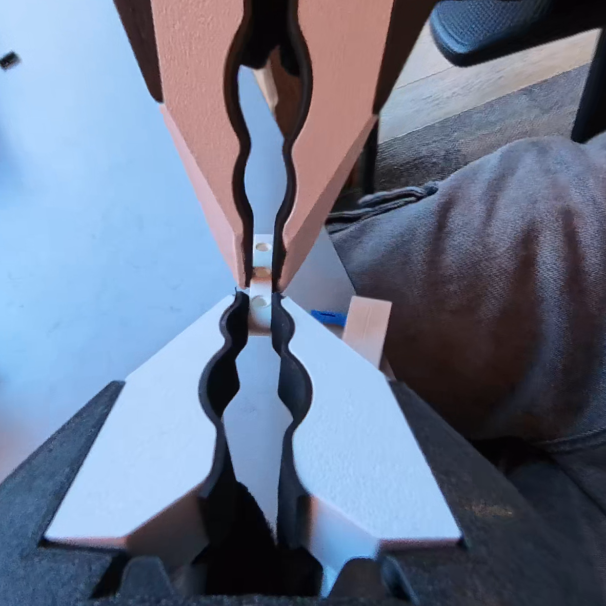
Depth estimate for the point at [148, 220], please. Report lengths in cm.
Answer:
about 22.0 centimeters
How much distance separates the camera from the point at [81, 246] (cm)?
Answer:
about 21.8 centimeters
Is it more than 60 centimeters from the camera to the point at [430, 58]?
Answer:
yes
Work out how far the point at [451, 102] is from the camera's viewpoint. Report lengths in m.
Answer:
about 1.254 meters
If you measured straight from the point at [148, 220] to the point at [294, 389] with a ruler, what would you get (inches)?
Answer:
about 6.3 inches
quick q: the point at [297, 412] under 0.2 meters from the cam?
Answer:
yes
